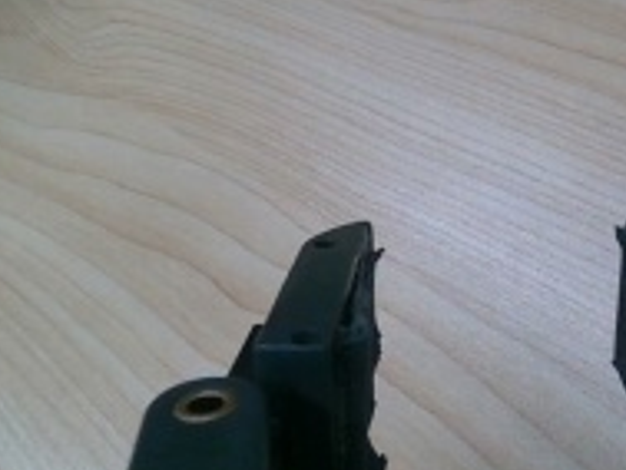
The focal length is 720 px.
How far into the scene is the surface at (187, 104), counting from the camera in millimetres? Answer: 256 mm
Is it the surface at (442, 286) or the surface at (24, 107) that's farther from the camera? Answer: The surface at (24, 107)
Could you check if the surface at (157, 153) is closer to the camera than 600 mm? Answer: Yes
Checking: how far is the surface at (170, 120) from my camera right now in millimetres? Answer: 254 mm
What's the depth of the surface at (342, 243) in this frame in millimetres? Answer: 98 mm
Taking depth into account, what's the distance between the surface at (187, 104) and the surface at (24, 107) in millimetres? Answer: 72 mm
